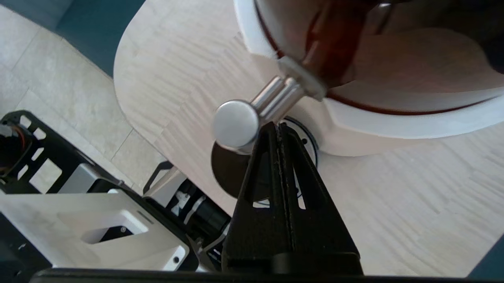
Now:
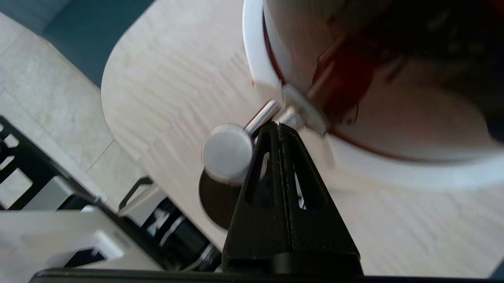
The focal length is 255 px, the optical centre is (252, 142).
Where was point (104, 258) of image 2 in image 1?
[132, 233]
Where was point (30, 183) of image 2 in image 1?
[60, 171]
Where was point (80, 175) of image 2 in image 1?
[105, 163]
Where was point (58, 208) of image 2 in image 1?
[87, 191]
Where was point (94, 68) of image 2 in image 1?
[106, 60]
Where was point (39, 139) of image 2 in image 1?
[65, 133]
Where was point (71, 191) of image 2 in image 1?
[97, 175]
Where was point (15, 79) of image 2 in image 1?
[37, 77]
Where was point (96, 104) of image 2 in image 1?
[113, 95]
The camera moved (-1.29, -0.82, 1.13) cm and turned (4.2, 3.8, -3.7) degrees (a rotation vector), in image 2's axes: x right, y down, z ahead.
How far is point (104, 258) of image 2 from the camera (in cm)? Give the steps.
Match in image 1: (132, 233)
Lens distortion: small
With the camera's turn undone = (132, 233) rotated by (-4.2, -3.8, 3.7) degrees = (100, 249)
Shift in y = 249 - 258 = -9 px, too small to triangulate
Estimated depth ≈ 39.3 cm
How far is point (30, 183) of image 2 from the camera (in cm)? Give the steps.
Match in image 1: (60, 171)
Lens distortion: small
With the camera's turn undone = (60, 171) rotated by (-4.2, -3.8, 3.7) degrees = (28, 178)
Shift in y = 178 - 183 = -5 px, too small to triangulate
Estimated depth ≈ 47.7 cm
